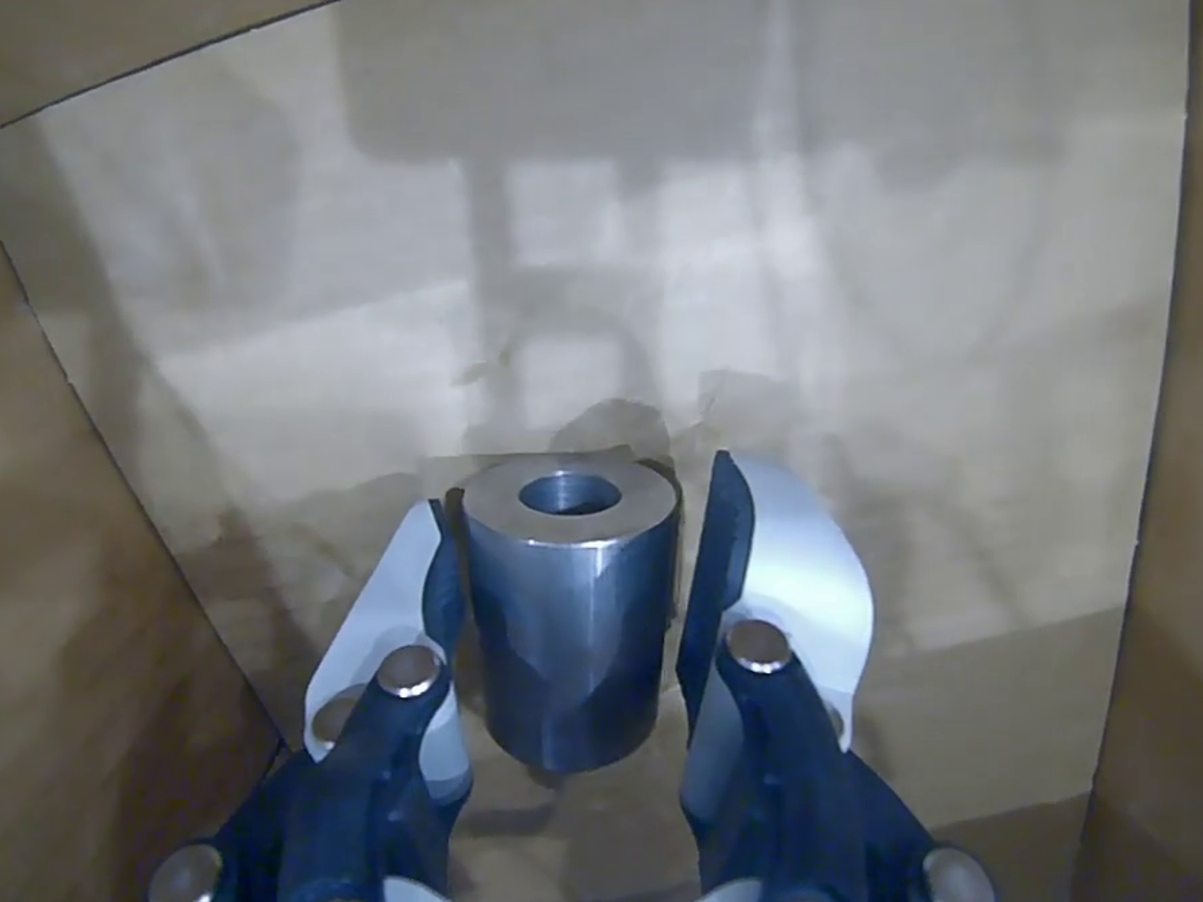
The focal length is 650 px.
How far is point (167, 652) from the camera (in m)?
0.145
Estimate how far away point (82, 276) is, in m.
0.124
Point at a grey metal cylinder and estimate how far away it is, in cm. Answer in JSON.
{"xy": [566, 628], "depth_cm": 10.7}
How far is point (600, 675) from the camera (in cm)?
11.2
